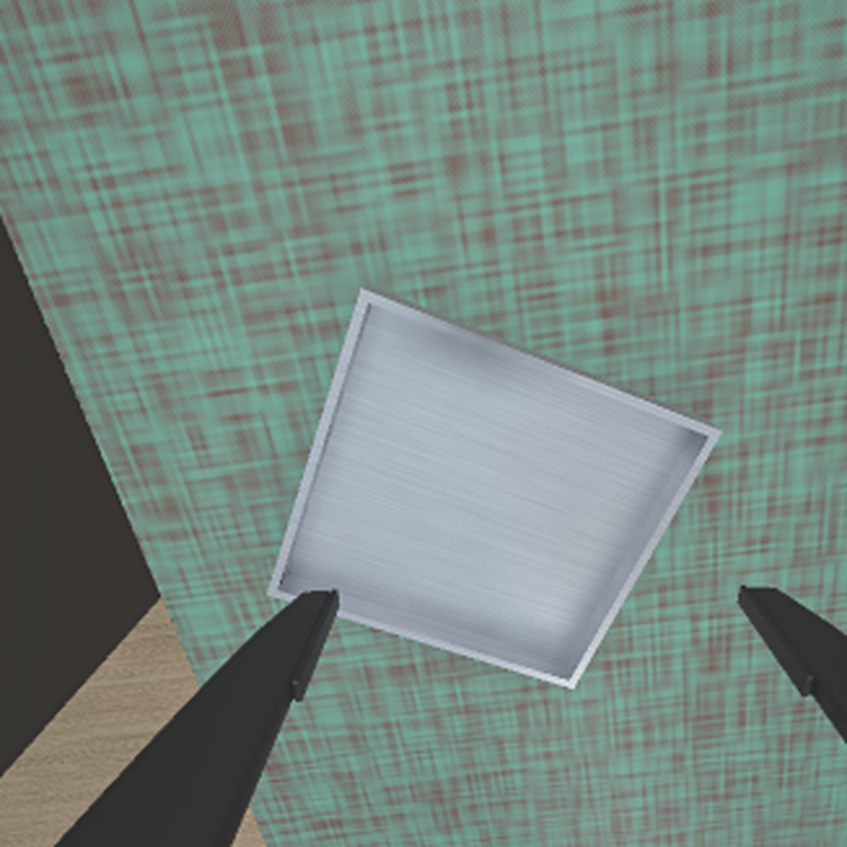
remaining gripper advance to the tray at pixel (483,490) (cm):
13
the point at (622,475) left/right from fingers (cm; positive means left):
-5
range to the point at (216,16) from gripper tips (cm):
22
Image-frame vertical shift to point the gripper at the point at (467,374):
up
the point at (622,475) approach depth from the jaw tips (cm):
13
